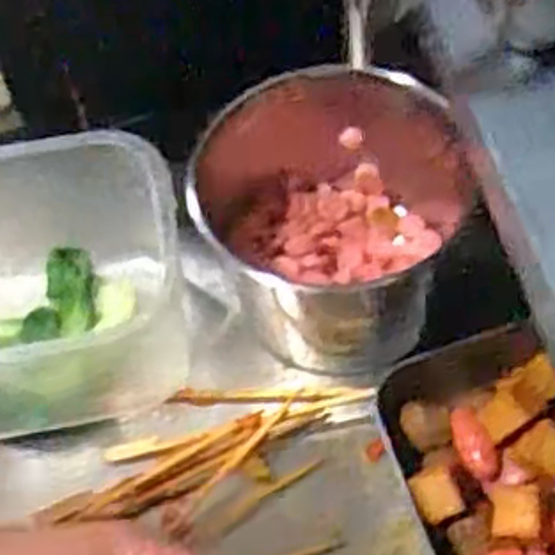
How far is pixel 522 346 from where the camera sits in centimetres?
54.2

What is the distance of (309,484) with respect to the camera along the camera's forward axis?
572 millimetres

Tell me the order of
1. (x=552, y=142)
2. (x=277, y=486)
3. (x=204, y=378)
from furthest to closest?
(x=204, y=378) > (x=277, y=486) > (x=552, y=142)

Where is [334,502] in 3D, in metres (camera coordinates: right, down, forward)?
(0.031, 0.126, 0.565)

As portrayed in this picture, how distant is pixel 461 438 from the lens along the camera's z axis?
0.54 meters

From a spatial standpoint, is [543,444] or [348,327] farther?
[348,327]

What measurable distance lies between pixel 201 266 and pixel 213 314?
5.0 centimetres

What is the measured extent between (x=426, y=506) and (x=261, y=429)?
0.11 metres

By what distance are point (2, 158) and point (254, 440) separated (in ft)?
0.69

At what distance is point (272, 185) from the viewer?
658 millimetres

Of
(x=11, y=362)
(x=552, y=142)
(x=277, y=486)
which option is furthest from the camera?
(x=277, y=486)

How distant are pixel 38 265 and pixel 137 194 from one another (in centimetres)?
8.6

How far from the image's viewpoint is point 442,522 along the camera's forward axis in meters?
0.52

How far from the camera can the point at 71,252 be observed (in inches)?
25.73

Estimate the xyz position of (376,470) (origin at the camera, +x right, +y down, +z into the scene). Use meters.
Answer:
(0.056, 0.109, 0.569)

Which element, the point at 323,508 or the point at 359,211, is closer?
the point at 323,508

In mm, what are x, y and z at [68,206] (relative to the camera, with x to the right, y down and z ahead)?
(-123, -41, 630)

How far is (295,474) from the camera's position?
0.58 metres

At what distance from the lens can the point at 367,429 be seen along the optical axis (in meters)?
0.58

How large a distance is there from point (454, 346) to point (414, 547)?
0.11 meters

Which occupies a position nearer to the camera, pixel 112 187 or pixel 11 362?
pixel 11 362

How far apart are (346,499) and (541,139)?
27.3cm

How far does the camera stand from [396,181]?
66.7cm
